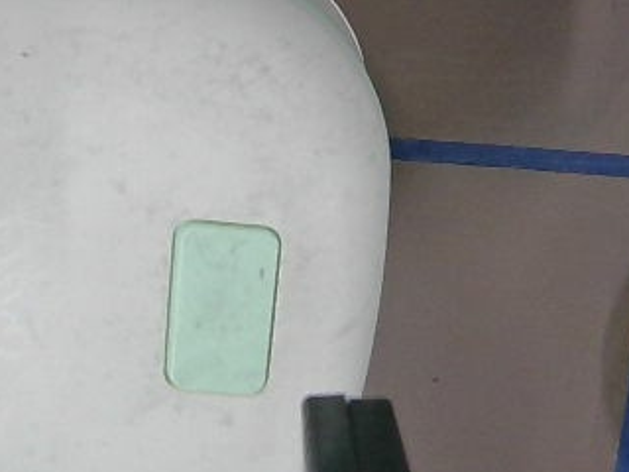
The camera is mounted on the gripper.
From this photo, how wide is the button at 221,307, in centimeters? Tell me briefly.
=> Width-wise, the button at 221,307 comes in at 2.5 cm.
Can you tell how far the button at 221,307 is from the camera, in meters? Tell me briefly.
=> The z-distance from the camera to the button at 221,307 is 0.218 m.
